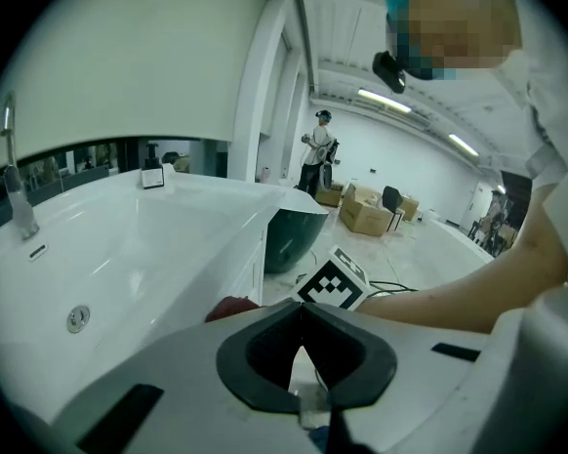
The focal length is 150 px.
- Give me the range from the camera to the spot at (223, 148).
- Around 1.55 metres.
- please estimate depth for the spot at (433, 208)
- Estimated at 3.81 metres.
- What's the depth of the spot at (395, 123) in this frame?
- I'd say 2.98 metres.
